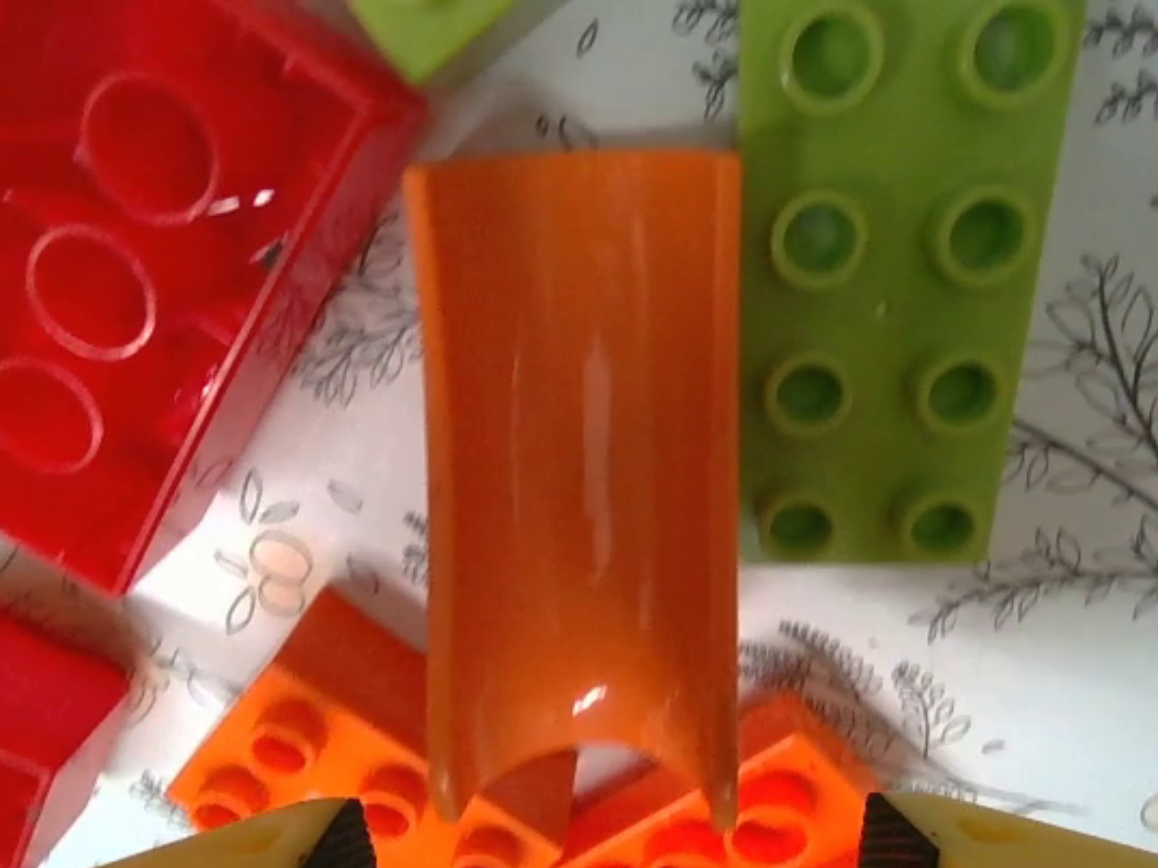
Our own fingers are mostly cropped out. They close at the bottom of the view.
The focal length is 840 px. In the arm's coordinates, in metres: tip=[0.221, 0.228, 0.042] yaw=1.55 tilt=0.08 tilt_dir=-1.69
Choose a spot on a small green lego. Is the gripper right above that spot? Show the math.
Small green lego: at (898, 123)
Where the gripper would land: (631, 665)
Offset right in the picture ≈ 0.027 m
Offset up in the picture ≈ 0.072 m
Picture right, in the arm's axes = (cos(yaw), sin(yaw)) = (cos(1.55), sin(1.55)) = (0.021, 1.000)
Picture up, in the arm's axes = (-sin(yaw), cos(yaw)) = (-1.000, 0.021)
Move = offset right * picture right + offset up * picture up = 0.027 * (0.021, 1.000) + 0.072 * (-1.000, 0.021) = (-0.071, 0.029) m
New position = tip + move = (0.221, 0.228) + (-0.071, 0.029) = (0.150, 0.257) m
Length of the move = sqrt((-0.071)^2 + 0.029^2) = 0.077 m
Lined up (within 0.02 m)? 0.077 >= 0.02, so no
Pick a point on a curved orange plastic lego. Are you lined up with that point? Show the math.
Curved orange plastic lego: at (580, 274)
Where the gripper would land: (631, 665)
Offset right in the picture ≈ -0.004 m
Offset up in the picture ≈ 0.058 m
Picture right, in the arm's axes = (cos(yaw), sin(yaw)) = (cos(1.55), sin(1.55)) = (0.021, 1.000)
Picture up, in the arm's axes = (-sin(yaw), cos(yaw)) = (-1.000, 0.021)
Move = offset right * picture right + offset up * picture up = -0.004 * (0.021, 1.000) + 0.058 * (-1.000, 0.021) = (-0.058, -0.003) m
New position = tip + move = (0.221, 0.228) + (-0.058, -0.003) = (0.163, 0.225) m
Length of the move = sqrt((-0.058)^2 + (-0.003)^2) = 0.058 m
Lined up (within 0.02 m)? 0.058 >= 0.02, so no
